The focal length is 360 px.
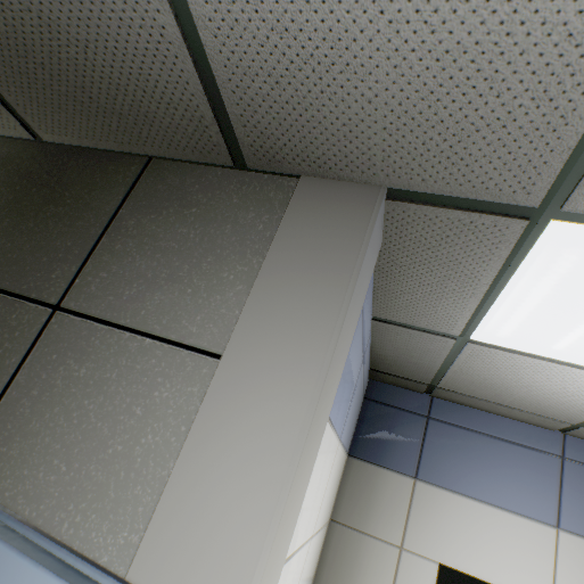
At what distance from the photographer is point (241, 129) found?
121 centimetres

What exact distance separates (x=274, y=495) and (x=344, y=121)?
3.27 feet

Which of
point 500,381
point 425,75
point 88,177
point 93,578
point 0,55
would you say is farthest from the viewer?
point 500,381

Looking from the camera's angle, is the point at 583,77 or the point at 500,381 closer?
the point at 583,77

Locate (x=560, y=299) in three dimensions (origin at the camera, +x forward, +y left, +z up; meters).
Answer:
(1.38, -1.04, -0.04)

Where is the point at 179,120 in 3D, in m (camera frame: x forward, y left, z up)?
(1.28, 0.38, 0.57)

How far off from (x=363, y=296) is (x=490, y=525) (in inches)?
95.0

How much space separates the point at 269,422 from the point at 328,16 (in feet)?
3.11

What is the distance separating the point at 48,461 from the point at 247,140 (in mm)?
1131

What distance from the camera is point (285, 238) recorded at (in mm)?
1179

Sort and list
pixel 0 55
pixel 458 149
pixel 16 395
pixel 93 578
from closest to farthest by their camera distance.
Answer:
1. pixel 93 578
2. pixel 458 149
3. pixel 16 395
4. pixel 0 55

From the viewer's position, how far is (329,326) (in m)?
1.00

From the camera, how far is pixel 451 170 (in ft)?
3.50

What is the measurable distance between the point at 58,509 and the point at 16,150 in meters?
1.58

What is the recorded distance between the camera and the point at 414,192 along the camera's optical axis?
120 centimetres

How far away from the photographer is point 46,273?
4.37ft

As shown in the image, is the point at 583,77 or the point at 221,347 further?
the point at 221,347

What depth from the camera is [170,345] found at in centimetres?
110

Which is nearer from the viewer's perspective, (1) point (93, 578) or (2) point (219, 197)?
(1) point (93, 578)

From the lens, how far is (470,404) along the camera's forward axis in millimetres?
2874

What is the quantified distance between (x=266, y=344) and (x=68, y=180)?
1.18m

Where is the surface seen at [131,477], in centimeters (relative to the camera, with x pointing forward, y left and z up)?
(93, 42, -49)

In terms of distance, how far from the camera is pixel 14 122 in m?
1.63
